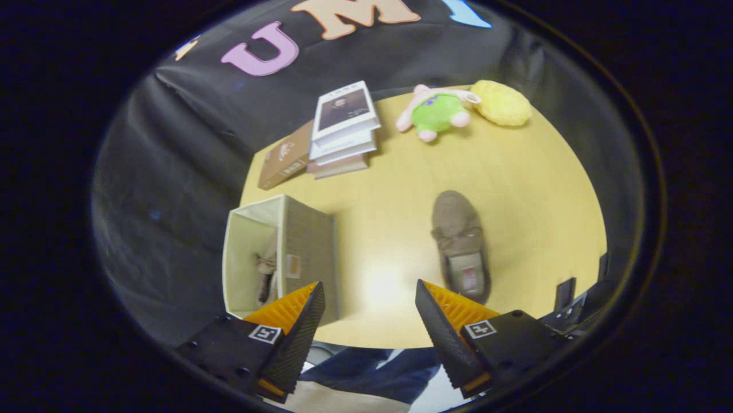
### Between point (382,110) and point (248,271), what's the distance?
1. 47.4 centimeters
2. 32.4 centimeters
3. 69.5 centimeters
3. 69.5 centimeters

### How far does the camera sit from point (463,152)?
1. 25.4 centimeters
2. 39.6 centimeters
2. 39.6 centimeters

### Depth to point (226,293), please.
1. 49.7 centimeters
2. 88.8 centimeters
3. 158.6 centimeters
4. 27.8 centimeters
4. 27.8 centimeters

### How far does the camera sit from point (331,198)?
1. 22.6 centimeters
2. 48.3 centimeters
2. 48.3 centimeters

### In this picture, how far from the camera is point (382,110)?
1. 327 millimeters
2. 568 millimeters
2. 568 millimeters

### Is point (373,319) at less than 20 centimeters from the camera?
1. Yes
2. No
2. No

